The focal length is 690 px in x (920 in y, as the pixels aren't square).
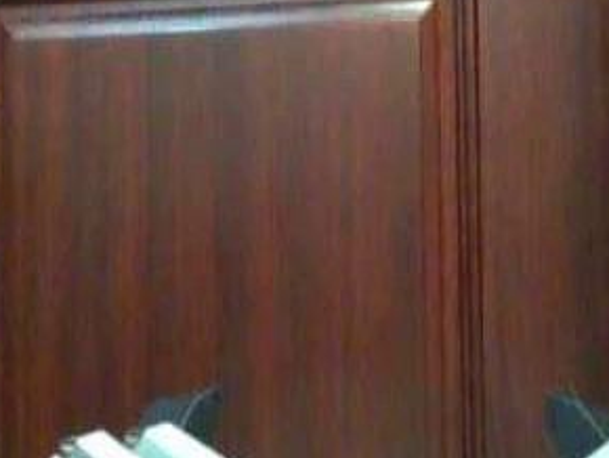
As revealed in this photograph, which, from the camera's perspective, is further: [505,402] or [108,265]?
[108,265]

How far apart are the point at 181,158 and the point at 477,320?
0.914 feet

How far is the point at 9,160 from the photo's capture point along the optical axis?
639mm

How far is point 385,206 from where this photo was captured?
58.5 cm

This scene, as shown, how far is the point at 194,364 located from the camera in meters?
0.618

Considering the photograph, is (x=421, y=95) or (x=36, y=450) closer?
(x=421, y=95)

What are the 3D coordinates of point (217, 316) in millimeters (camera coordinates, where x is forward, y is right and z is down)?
(613, -76, 57)

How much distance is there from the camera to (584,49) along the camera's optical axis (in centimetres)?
55.3

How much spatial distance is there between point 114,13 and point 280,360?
0.275 meters

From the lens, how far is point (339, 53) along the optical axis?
0.590m

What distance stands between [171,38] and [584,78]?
35.9 centimetres

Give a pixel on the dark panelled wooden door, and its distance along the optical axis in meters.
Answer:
[236, 215], 0.607 meters

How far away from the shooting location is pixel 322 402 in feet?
1.966

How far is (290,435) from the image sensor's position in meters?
0.605

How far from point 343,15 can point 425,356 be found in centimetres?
23.0

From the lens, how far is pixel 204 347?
615mm

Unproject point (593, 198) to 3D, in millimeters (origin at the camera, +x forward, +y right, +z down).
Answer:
(553, 239, -19)
